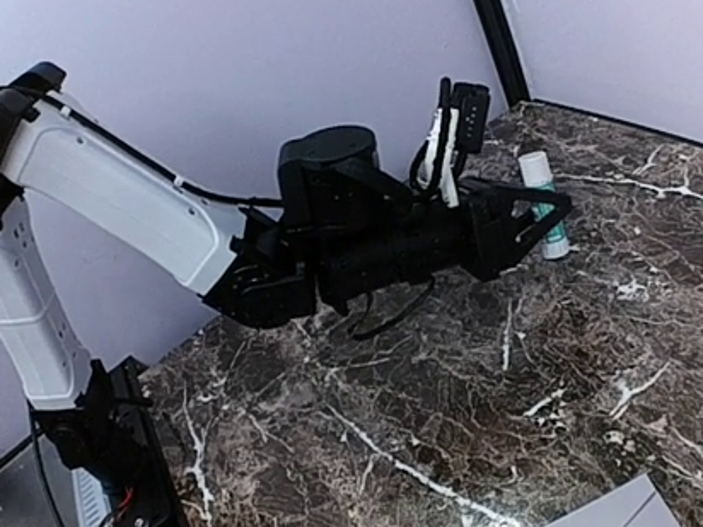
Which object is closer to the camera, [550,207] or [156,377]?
[550,207]

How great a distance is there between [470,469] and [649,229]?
313mm

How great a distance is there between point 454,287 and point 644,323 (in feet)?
0.681

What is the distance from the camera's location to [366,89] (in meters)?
0.803

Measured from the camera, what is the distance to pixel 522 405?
46.3 centimetres

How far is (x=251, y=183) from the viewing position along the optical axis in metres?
0.773

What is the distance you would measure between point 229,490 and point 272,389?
0.122 m

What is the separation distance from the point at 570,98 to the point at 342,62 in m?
0.347

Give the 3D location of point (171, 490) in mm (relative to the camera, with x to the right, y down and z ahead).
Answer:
(-189, 230, 553)

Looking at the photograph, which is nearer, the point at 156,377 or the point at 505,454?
the point at 505,454

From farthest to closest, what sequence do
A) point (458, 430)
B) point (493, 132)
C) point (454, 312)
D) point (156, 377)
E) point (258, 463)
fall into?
point (493, 132), point (156, 377), point (454, 312), point (258, 463), point (458, 430)

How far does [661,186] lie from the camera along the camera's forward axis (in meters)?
0.589

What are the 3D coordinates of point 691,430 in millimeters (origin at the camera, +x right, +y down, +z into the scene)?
(252, 125, 372)

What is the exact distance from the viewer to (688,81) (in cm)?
60.1

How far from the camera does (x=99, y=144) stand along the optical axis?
1.213 ft

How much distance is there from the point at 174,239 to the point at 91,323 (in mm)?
424

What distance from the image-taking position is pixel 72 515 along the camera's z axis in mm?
577

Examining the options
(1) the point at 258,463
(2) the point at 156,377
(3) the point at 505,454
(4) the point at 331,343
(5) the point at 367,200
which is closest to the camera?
(5) the point at 367,200

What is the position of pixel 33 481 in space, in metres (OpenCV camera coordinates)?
(-0.420, 0.278, 0.652)

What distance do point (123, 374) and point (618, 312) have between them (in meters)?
0.620

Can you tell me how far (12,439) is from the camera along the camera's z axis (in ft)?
2.365

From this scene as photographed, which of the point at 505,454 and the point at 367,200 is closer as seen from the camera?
the point at 367,200

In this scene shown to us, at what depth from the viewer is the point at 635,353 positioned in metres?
0.448
